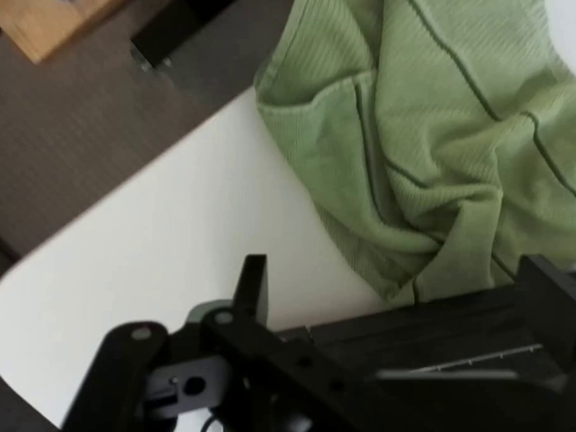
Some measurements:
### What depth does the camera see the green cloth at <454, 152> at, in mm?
about 343 millimeters

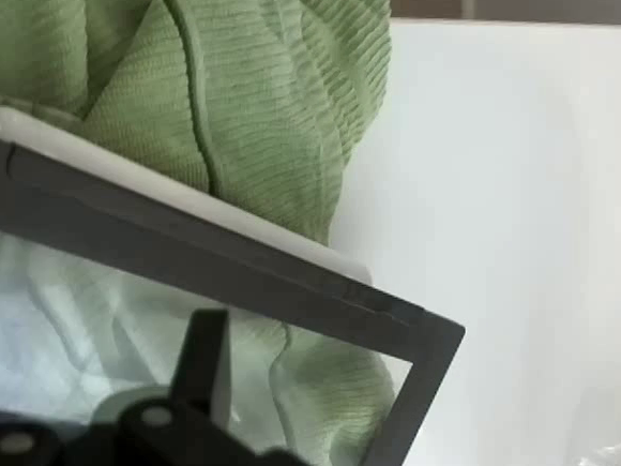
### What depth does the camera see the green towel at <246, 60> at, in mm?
about 317 millimeters

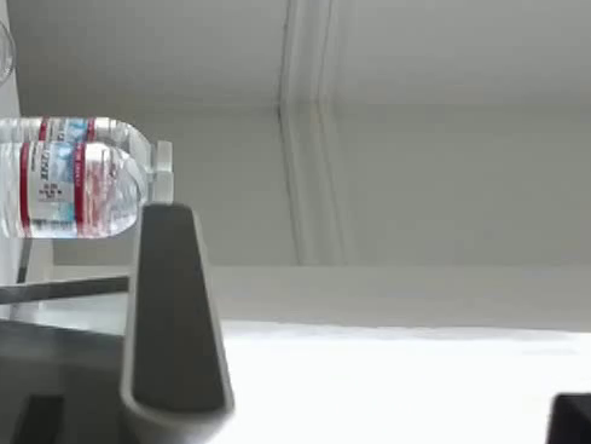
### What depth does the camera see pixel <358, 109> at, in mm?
about 1578 millimeters

